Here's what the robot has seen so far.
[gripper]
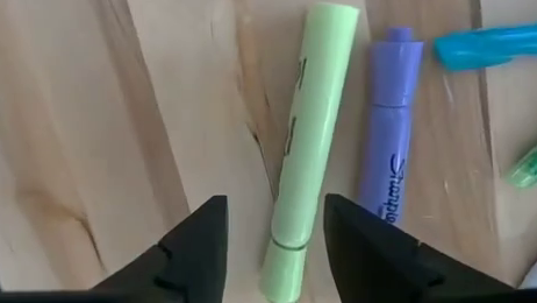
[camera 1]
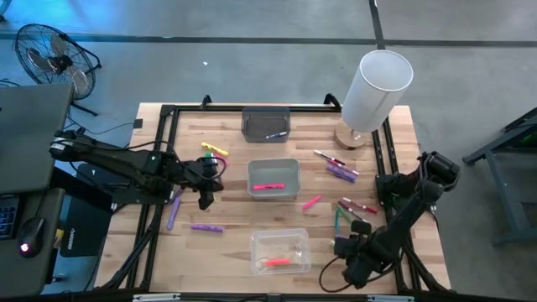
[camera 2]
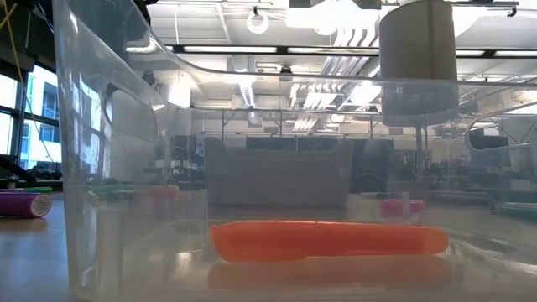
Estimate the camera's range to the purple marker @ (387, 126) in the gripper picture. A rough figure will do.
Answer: 6 in or so.
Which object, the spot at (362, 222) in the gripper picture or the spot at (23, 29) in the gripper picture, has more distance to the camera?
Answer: The spot at (23, 29) in the gripper picture is deeper.
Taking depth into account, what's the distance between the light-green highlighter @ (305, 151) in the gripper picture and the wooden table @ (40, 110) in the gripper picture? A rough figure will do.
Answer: That's roughly 4 in.
